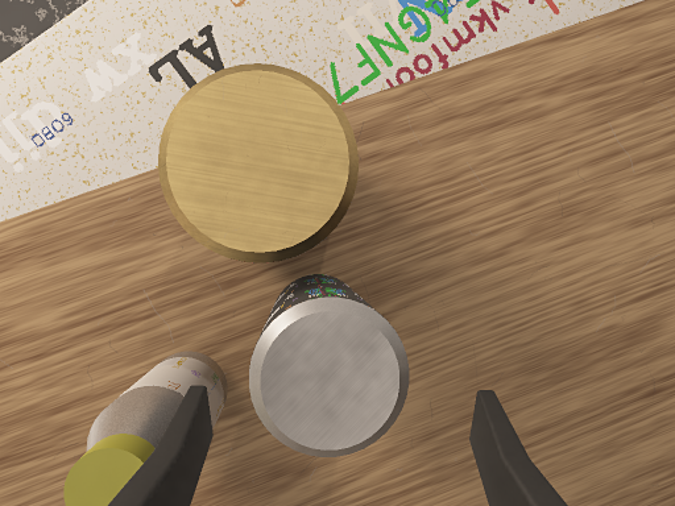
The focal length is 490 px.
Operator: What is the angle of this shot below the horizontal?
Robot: 86°
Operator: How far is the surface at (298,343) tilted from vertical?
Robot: 90°
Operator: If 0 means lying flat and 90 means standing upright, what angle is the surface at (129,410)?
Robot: 68°
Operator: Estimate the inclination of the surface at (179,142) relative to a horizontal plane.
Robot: 0°
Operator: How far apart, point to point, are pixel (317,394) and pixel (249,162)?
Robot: 85 millimeters
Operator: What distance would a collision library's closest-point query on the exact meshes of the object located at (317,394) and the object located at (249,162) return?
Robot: 14 millimeters
